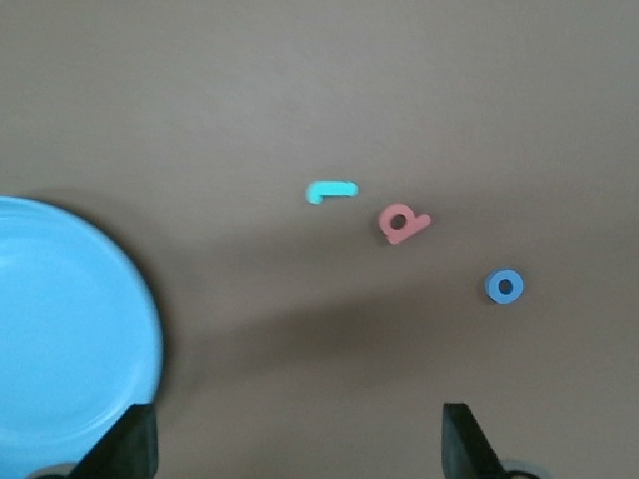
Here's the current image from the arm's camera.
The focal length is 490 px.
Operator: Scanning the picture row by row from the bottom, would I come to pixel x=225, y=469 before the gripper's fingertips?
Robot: Yes.
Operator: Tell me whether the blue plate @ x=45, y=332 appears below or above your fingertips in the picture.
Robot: Above.
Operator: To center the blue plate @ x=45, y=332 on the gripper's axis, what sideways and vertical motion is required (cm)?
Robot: 18.7 cm to the left, then 2.2 cm down.
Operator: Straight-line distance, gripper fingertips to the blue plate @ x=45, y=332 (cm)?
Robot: Around 25.1 cm.
